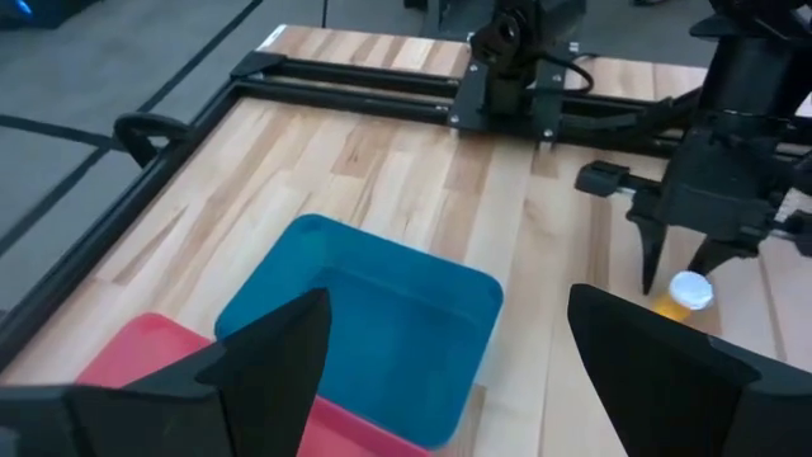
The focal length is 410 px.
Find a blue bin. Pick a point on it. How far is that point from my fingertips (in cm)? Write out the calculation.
Where the fingertips would meet: pixel (448, 304), depth ≈ 11.0 cm
Blue bin: pixel (415, 304), depth ≈ 36.9 cm
Forward = object depth − fingertip depth = 36.9 − 11.0 = 25.9 cm
Right of the fingertips ≈ -0.5 cm
Down from the fingertips ≈ 4.5 cm
Distance = √(forward² + right² + down²) = √(25.9² + (-0.5)² + 4.5²) = 26.3 cm
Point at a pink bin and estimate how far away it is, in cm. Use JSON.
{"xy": [154, 342], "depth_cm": 31.8}
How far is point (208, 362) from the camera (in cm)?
6.6
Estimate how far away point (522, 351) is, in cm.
33.8
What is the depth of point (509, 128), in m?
0.47
